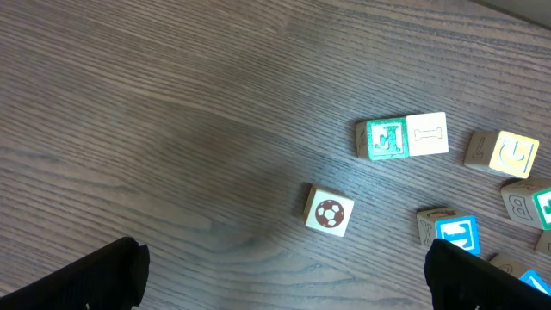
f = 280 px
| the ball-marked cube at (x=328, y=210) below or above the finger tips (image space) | above |
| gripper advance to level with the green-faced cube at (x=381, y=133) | 12 cm |
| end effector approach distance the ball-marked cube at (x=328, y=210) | 10 cm |
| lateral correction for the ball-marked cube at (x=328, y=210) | right |
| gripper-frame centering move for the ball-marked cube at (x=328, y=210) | right 4 cm; down 6 cm |
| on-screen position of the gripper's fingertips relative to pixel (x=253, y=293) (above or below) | above |
